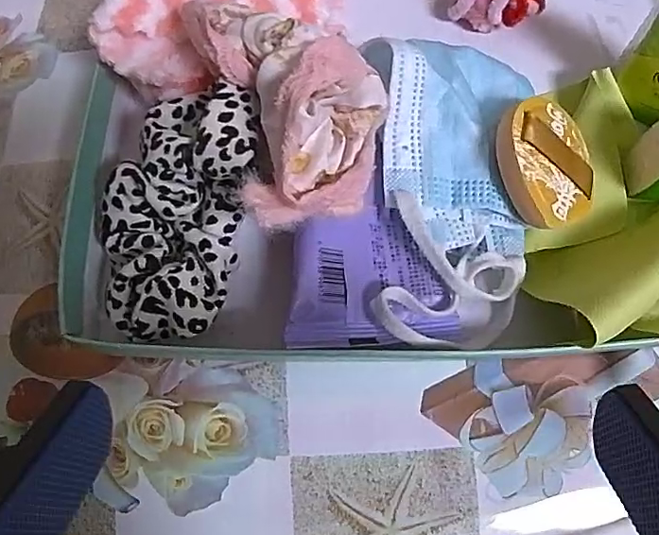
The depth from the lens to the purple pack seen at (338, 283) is 0.196 meters.
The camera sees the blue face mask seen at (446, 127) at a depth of 0.209 meters.
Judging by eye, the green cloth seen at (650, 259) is 0.184 meters from the camera.
